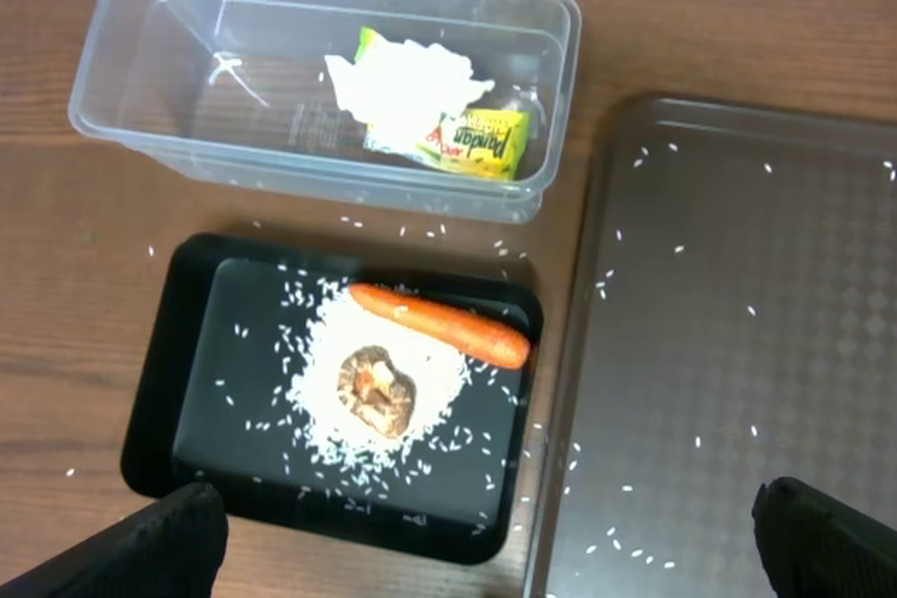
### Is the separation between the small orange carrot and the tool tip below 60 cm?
Yes.

